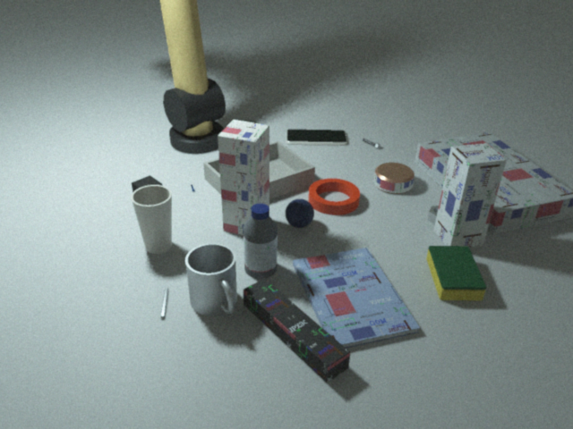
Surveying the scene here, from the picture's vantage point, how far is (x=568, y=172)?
4.204 feet

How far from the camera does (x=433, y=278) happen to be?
957 millimetres

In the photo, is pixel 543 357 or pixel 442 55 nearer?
pixel 543 357

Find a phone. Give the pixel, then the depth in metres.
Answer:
[316, 137], 1.390 metres

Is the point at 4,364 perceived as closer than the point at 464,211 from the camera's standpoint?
Yes

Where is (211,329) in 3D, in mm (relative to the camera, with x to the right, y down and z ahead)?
(-116, 178, 859)

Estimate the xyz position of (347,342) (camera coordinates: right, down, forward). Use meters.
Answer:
(0.091, 0.191, 0.827)

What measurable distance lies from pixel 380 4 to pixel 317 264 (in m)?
1.906

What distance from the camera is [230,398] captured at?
75.6 cm

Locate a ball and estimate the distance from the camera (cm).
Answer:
(299, 213), 104.6 cm

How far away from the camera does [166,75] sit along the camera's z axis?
1742 mm

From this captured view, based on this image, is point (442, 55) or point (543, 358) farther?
point (442, 55)

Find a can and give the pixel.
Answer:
[394, 178]

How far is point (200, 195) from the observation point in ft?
3.853

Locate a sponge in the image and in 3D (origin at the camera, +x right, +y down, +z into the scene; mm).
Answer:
[455,273], at (283, 98, 933)

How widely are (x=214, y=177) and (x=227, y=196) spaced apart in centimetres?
17.1

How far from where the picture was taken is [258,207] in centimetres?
91.0

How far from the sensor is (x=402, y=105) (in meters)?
1.586

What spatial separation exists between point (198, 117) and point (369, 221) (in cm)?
47.2

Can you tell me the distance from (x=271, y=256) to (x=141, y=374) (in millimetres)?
283

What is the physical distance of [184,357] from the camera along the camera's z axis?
812mm
